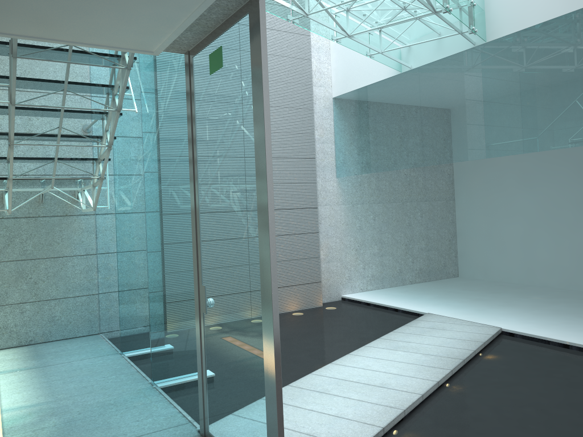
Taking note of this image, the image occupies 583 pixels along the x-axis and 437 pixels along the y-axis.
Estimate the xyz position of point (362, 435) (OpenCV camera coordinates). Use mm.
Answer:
(367, 1204, 2589)

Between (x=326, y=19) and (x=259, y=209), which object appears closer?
(x=259, y=209)

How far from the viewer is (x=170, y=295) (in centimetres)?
309

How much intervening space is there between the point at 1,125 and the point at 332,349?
145 inches

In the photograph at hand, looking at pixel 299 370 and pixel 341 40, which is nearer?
pixel 299 370

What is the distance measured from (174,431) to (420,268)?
5397mm

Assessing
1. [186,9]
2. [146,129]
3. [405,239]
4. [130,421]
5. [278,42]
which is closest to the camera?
[186,9]

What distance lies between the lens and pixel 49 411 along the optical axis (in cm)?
311

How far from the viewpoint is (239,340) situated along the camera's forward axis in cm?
225

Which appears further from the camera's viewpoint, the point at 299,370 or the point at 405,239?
the point at 405,239

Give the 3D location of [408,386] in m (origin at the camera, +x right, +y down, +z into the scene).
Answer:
(0.75, 1.20, 3.25)

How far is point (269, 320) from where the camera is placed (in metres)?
1.99

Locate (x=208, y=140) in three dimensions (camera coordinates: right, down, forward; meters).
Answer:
(-0.41, -0.30, 2.50)

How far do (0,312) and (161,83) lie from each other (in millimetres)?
3004

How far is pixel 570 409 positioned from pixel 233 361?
2.04 metres

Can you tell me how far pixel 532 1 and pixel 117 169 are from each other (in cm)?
378

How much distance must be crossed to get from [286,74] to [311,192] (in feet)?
4.84

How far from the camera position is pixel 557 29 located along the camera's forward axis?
4120mm

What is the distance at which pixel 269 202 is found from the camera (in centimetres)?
198

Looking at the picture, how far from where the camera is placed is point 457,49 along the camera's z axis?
4.98m

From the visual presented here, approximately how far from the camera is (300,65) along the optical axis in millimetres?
6296

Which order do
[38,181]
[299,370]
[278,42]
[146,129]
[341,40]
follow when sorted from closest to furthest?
[146,129]
[299,370]
[38,181]
[341,40]
[278,42]

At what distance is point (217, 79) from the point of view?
2372 mm
